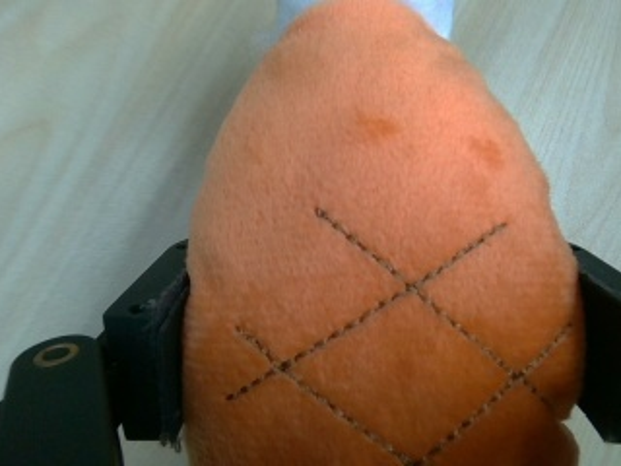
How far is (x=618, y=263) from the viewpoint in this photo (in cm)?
14.5

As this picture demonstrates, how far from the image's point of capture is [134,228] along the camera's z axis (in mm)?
133

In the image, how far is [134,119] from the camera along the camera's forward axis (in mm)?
138

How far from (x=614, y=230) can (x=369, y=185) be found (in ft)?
0.42

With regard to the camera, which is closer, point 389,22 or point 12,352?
point 389,22

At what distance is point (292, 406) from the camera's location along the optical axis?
6.6cm

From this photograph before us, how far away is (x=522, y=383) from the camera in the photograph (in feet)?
0.21

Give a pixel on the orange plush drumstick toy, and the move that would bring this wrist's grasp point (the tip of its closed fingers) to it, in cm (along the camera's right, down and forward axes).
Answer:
(379, 272), offset (-0.5, -0.1, -4.8)

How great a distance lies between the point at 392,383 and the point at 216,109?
0.11 meters

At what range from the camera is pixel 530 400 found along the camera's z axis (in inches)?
2.59

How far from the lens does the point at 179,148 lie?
13.8 cm

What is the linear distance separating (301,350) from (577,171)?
0.443ft

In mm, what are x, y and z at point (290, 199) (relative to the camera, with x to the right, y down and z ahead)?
(-3, -5, 69)

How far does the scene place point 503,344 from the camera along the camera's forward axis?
0.07m

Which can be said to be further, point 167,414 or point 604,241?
point 604,241

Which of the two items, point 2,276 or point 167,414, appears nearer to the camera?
point 167,414

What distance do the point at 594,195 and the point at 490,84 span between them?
5.6cm

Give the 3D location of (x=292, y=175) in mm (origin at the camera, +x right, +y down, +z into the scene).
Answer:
(-3, -9, 69)
